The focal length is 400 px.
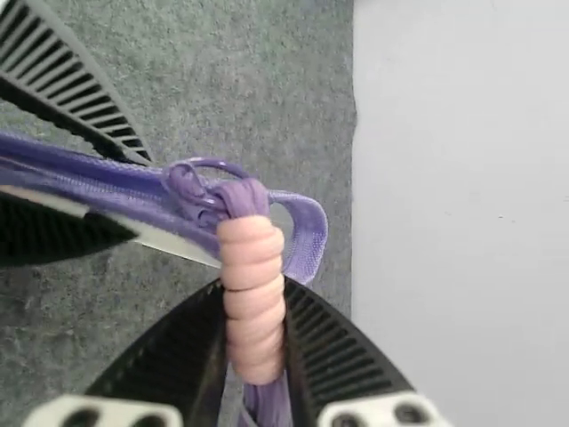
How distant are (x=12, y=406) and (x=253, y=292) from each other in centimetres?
27.1

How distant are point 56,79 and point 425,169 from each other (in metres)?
0.414

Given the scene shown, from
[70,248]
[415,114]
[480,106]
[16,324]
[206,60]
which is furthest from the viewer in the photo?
[415,114]

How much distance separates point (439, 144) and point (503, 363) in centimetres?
23.6

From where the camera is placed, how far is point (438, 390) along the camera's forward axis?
0.445 metres

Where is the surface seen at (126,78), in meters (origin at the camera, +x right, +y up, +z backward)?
(-0.134, 0.109, -0.324)

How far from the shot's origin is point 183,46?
360 mm

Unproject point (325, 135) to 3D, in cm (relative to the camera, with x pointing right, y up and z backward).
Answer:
(4.0, 9.7, -49.4)

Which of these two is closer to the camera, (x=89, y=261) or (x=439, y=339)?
(x=89, y=261)

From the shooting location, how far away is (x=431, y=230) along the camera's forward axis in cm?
45.5

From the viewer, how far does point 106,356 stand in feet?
1.018

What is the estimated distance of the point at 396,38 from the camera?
492 mm

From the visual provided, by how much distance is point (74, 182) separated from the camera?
0.463 ft

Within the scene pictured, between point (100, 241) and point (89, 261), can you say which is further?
point (89, 261)

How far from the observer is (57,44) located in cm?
10.7

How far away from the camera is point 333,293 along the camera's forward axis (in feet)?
1.641

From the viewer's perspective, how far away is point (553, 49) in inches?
14.82

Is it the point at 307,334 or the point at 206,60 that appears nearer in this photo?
the point at 307,334

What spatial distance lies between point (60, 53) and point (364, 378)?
0.370 ft

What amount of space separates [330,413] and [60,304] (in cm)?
28.0

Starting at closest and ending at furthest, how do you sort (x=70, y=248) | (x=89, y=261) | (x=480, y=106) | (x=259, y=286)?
(x=259, y=286), (x=70, y=248), (x=89, y=261), (x=480, y=106)

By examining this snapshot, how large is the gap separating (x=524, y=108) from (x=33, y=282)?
447 mm

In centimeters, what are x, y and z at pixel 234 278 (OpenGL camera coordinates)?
(-1.4, -1.5, -9.5)
